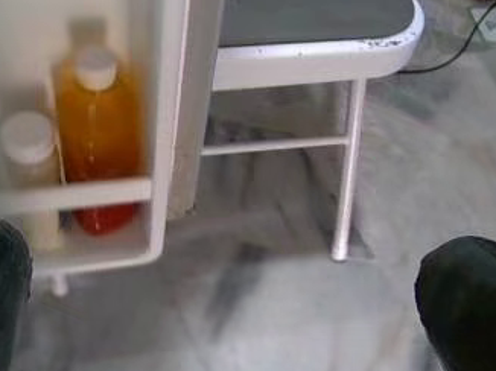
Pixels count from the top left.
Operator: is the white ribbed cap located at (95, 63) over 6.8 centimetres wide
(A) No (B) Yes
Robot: (A)
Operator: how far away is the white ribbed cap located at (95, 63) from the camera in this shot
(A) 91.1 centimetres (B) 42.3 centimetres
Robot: (B)
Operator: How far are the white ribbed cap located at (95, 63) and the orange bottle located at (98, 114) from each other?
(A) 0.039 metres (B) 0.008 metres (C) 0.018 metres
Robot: (A)
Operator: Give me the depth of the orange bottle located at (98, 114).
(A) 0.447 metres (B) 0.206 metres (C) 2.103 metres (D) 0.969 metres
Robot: (A)
